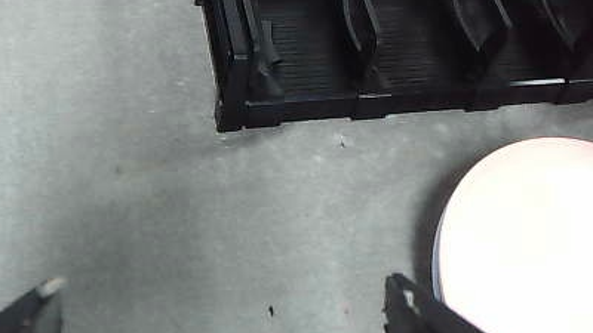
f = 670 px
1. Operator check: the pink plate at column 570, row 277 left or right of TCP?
right
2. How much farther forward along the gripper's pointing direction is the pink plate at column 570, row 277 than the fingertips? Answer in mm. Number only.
242
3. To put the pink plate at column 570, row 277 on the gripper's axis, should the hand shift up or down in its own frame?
down
